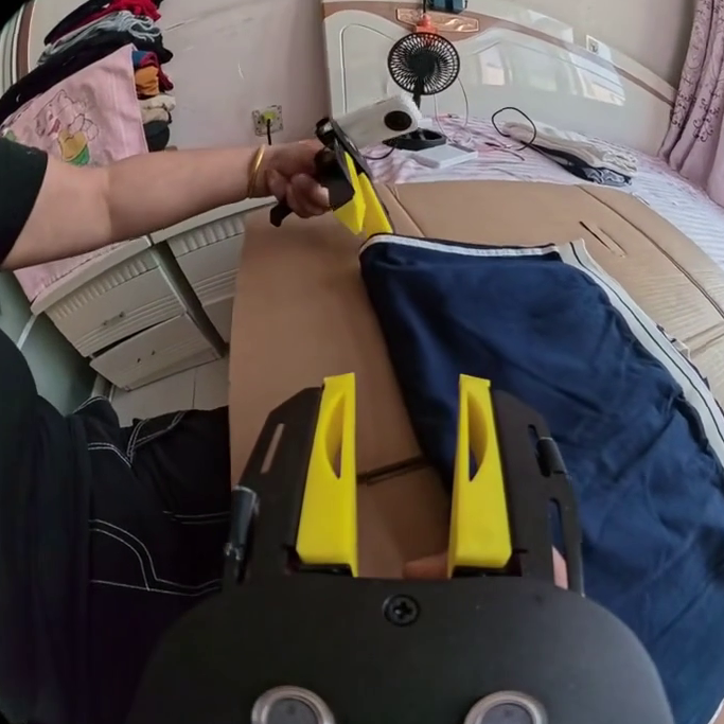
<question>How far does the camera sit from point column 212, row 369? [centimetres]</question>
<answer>158.8 centimeters.</answer>
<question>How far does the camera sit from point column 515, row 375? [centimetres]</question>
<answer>30.5 centimeters.</answer>
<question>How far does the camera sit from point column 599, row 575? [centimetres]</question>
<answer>16.8 centimeters.</answer>
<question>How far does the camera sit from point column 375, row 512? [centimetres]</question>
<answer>27.4 centimeters.</answer>
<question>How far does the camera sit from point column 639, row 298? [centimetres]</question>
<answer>41.4 centimeters.</answer>
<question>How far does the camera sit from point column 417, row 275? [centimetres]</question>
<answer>41.5 centimeters.</answer>
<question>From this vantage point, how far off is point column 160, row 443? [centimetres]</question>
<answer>41.4 centimeters.</answer>
